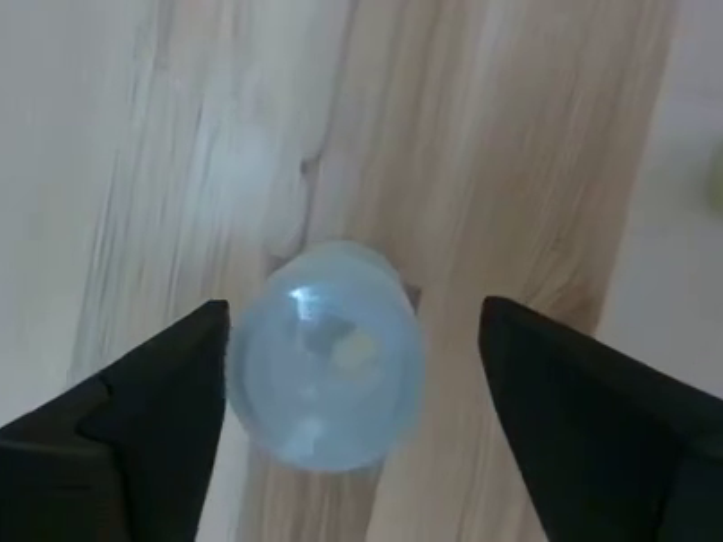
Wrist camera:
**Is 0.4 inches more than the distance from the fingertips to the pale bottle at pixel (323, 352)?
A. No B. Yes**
A. No

